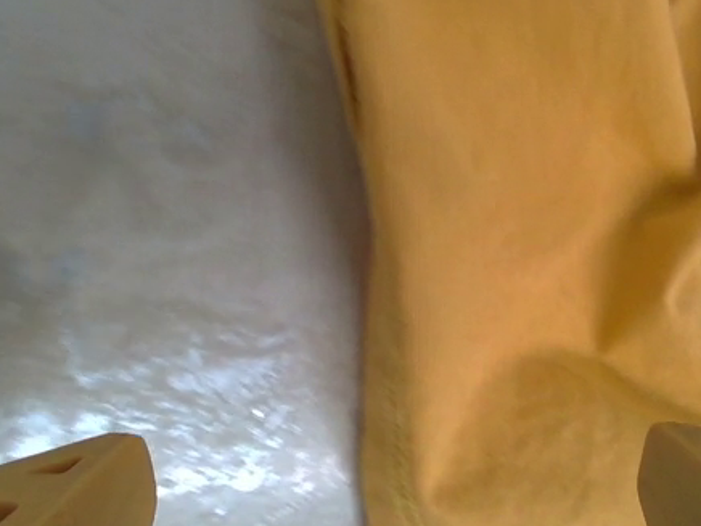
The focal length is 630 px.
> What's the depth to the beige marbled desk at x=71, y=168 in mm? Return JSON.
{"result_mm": 119}
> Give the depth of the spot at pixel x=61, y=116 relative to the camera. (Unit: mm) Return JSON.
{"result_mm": 117}
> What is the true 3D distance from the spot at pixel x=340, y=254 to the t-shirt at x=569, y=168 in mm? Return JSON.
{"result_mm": 65}
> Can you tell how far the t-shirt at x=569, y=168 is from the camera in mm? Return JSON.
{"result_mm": 159}
